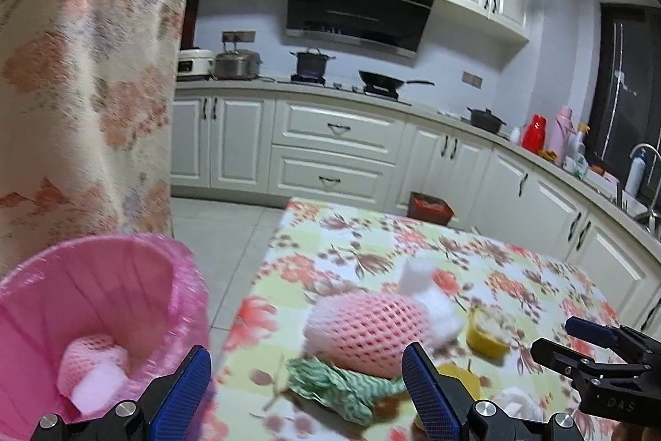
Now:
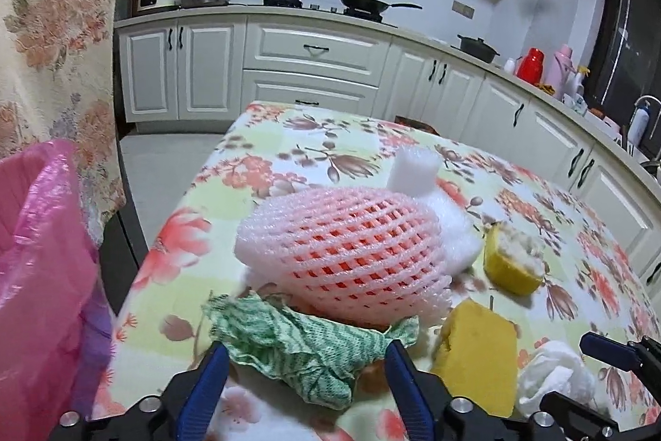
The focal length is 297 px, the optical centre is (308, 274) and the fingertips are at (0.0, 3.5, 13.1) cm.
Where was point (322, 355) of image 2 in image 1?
[356, 391]
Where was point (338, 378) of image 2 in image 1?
[365, 405]
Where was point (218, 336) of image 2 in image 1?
[293, 382]
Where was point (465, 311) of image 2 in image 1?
[443, 369]
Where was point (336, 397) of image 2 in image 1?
[364, 415]
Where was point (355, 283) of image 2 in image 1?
[375, 353]
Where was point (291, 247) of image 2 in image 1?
[339, 332]
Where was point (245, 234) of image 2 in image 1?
[311, 323]
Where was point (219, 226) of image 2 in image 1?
[282, 311]
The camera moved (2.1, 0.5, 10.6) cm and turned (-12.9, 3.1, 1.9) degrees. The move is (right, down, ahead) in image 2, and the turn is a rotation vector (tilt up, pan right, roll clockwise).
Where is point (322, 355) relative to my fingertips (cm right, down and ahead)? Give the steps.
In image 1: (356, 391)
Lens distortion: too large to triangulate
Estimated depth: about 12.2 cm
Right of the camera = (x - centre x) * depth / focal length = (322 - 308) * 12.2 / 297 = 0.6 cm
Down from the camera = (y - centre y) * depth / focal length = (355 - 274) * 12.2 / 297 = 3.3 cm
Offset = (right, down, depth) - fingertips = (0.6, 3.3, 12.2) - (0.0, 3.5, 13.1) = (0.6, -0.2, -0.9) cm
Between the fingers? yes
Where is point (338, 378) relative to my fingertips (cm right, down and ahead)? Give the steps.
In image 1: (365, 405)
Lens distortion: too large to triangulate
Estimated depth: about 12.2 cm
Right of the camera: about 1.3 cm
Down from the camera: about 4.5 cm
Offset = (right, down, depth) - fingertips = (1.3, 4.5, 12.2) - (0.0, 3.5, 13.1) = (1.3, 1.0, -0.9) cm
Between the fingers? yes
